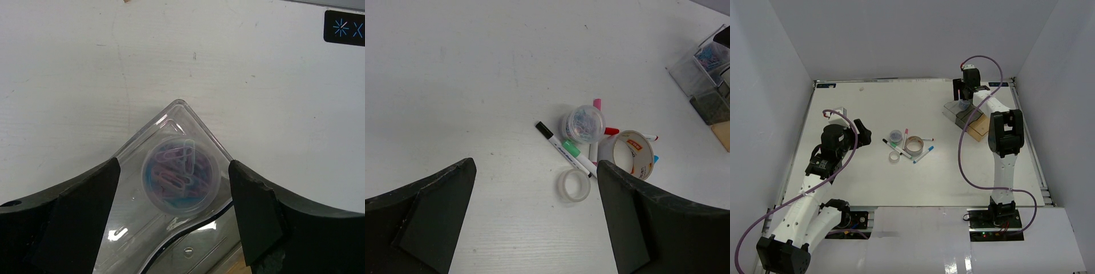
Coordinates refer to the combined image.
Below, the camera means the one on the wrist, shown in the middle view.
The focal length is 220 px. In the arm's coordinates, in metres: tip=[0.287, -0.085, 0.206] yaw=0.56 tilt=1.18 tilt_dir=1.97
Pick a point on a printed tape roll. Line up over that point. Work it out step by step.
Printed tape roll: pixel (633, 153)
Where the gripper would land: (492, 183)
Offset right in the image ≈ 0.251 m
Offset up in the image ≈ 0.060 m
Image right, in the arm's axes = (cos(yaw), sin(yaw)) = (cos(0.56), sin(0.56)) = (0.847, 0.531)
Image up, in the arm's axes = (-sin(yaw), cos(yaw)) = (-0.531, 0.847)
Move = offset right × image right + offset up × image up = 0.251 × (0.847, 0.531) + 0.060 × (-0.531, 0.847) = (0.181, 0.184) m
Target = tip + move = (0.287, -0.085) + (0.181, 0.184) = (0.468, 0.099) m
Distance to move = √(0.181² + 0.184²) = 0.258 m
Lined up to begin with (within 0.02 m)? 0.258 ≥ 0.02, so no
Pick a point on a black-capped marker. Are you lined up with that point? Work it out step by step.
Black-capped marker: pixel (556, 141)
Where the gripper would land: (492, 183)
Offset right in the image ≈ 0.095 m
Offset up in the image ≈ 0.067 m
Image right, in the arm's axes = (cos(yaw), sin(yaw)) = (cos(0.56), sin(0.56)) = (0.847, 0.531)
Image up, in the arm's axes = (-sin(yaw), cos(yaw)) = (-0.531, 0.847)
Move = offset right × image right + offset up × image up = 0.095 × (0.847, 0.531) + 0.067 × (-0.531, 0.847) = (0.045, 0.107) m
Target = tip + move = (0.287, -0.085) + (0.045, 0.107) = (0.332, 0.022) m
Distance to move = √(0.045² + 0.107²) = 0.116 m
Lined up (within 0.02 m)? 0.116 ≥ 0.02, so no
